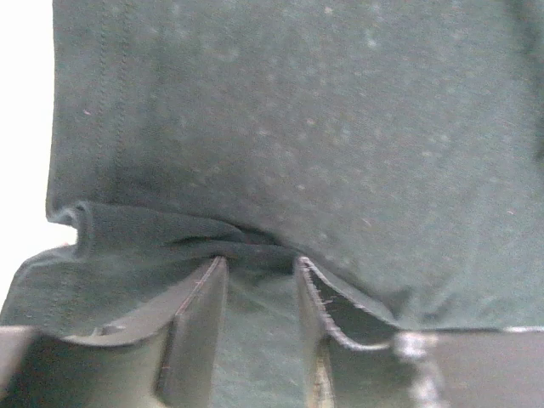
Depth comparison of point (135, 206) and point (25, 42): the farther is point (135, 206).
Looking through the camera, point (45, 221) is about 128 mm away.
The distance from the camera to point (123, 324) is 75 mm.
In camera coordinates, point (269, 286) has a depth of 165 mm.
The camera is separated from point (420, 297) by 199 mm.
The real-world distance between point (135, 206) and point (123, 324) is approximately 68 mm.
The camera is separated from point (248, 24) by 119 mm.
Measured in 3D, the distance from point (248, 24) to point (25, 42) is 73 mm.
